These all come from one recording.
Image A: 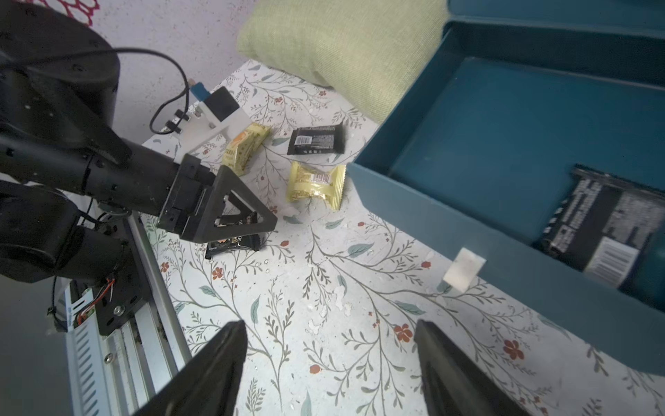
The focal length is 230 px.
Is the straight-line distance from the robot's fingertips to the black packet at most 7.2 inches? no
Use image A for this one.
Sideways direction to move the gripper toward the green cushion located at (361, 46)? right
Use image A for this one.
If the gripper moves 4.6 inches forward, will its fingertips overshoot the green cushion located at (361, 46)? no
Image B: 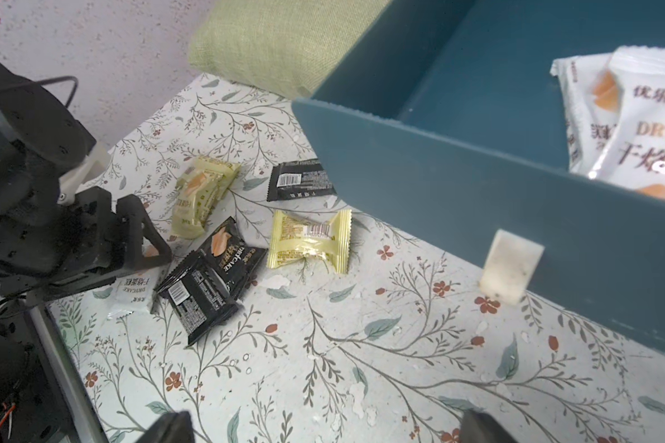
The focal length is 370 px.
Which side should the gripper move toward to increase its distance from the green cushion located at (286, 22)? right
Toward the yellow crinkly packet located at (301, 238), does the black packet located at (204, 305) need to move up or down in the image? up
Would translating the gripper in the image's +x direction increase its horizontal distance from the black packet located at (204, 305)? yes
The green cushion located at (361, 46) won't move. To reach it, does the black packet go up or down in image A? up
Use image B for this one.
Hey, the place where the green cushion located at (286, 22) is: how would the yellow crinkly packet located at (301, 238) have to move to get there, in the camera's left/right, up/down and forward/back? left 0.8 inches, up 8.3 inches, forward 2.1 inches
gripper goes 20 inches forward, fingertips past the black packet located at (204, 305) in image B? yes
